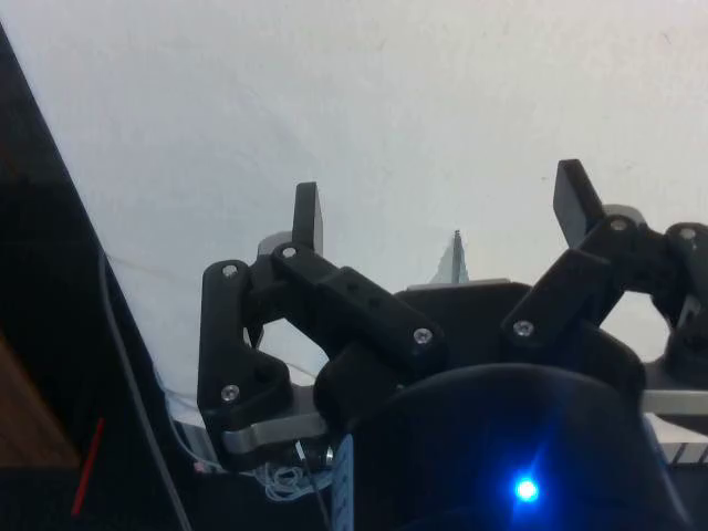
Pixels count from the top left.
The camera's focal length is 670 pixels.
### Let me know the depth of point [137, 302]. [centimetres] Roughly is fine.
79 centimeters

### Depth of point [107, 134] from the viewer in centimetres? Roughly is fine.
62 centimeters

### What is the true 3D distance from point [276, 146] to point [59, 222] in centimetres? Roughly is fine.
111 centimeters

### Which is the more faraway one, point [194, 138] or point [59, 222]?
point [59, 222]

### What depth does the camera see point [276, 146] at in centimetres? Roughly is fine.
63 centimeters

